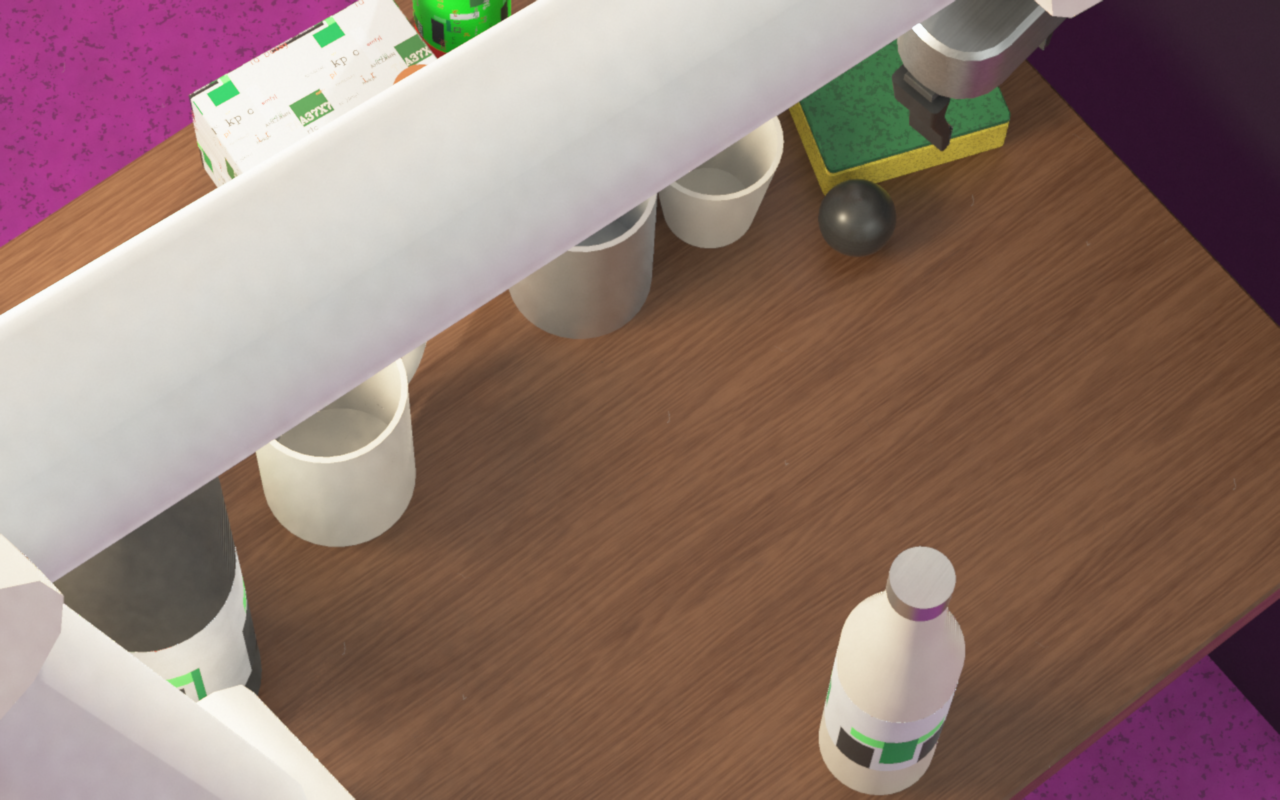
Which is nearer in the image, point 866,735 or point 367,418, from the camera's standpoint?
point 866,735

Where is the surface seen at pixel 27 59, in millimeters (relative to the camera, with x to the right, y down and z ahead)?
(-486, -270, 2652)

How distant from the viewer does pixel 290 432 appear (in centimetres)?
178.1

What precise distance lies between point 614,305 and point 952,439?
19.5cm

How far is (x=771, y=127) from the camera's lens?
1.79 meters

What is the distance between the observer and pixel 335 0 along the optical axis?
268.2cm

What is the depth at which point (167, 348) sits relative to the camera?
1.05 metres

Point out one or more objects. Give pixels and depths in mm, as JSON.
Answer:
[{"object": "ball", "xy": [857, 217], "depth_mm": 1802}]

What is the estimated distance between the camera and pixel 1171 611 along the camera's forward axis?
69.14 inches

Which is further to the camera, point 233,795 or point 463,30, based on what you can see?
point 463,30

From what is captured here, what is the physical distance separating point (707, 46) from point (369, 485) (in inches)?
22.43

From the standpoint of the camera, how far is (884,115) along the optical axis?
1.83 metres

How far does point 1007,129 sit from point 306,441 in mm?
431

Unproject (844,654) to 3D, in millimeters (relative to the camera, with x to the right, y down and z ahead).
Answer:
(97, 121, 1592)

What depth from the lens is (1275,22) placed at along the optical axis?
1851 mm

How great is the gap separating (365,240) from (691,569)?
0.69 metres

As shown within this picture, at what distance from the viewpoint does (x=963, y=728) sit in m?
1.73

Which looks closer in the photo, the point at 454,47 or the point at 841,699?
the point at 841,699
